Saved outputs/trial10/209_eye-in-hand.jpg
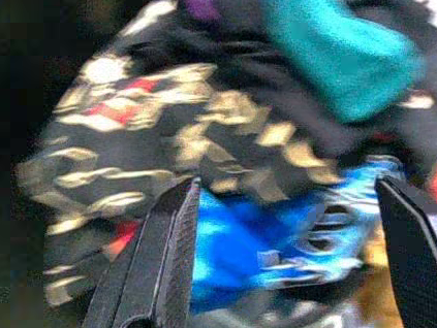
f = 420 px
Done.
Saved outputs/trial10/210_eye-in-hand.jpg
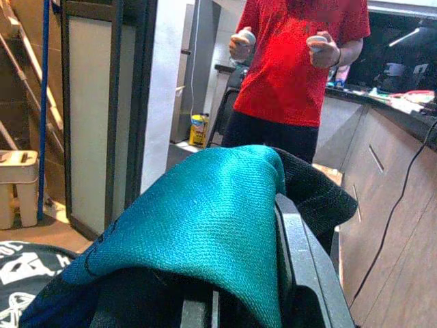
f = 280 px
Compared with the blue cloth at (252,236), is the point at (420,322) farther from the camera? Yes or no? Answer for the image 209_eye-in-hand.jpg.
No.
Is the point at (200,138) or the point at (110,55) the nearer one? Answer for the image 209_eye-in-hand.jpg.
The nearer one is the point at (200,138).
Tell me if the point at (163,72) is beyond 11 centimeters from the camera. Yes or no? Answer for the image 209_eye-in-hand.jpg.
Yes.
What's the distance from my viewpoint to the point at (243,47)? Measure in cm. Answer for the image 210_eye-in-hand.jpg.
It's 95.8 centimeters away.
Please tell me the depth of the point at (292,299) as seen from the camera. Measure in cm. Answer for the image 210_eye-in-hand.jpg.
Somewhere near 6.7 centimeters.
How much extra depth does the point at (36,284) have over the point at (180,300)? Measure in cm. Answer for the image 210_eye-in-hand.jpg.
The gap is 23.3 centimeters.
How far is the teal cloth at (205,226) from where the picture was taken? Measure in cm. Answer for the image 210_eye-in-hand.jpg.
Roughly 6.6 centimeters from the viewpoint.
